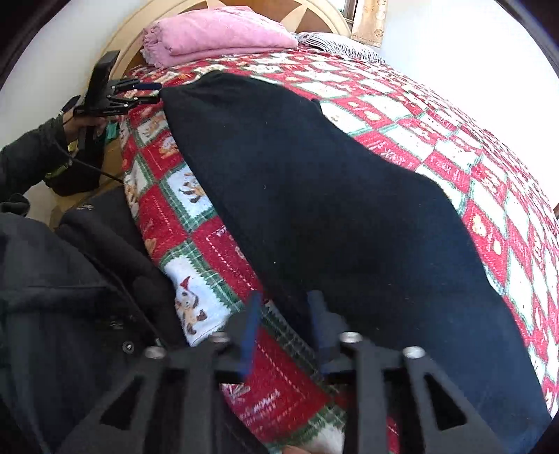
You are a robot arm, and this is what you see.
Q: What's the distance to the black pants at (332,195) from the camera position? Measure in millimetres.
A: 163 mm
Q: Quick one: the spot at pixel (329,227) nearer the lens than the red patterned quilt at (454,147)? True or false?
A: true
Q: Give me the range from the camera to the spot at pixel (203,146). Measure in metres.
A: 0.205 m
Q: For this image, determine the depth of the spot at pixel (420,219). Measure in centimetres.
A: 14.6 cm
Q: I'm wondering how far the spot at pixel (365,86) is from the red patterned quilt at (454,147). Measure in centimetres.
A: 26.8 cm
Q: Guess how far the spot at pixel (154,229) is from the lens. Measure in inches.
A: 7.0 in
